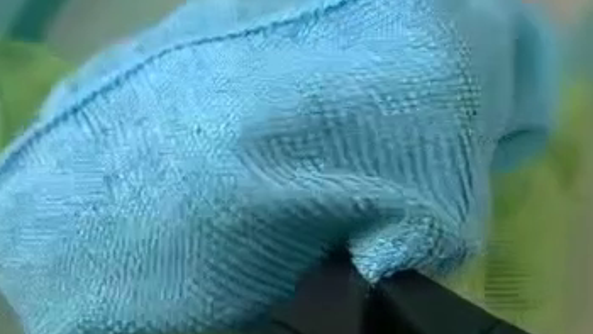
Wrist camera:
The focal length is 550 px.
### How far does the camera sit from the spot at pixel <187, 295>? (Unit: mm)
around 99 mm

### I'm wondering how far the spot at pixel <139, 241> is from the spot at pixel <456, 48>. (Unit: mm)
around 68 mm

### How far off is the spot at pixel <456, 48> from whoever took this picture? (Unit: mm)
around 101 mm

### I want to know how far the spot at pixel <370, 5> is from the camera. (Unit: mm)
around 108 mm

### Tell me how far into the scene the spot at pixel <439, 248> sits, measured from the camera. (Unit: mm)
around 93 mm

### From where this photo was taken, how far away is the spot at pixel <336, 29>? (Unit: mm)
around 108 mm

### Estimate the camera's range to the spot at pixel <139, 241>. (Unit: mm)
around 102 mm

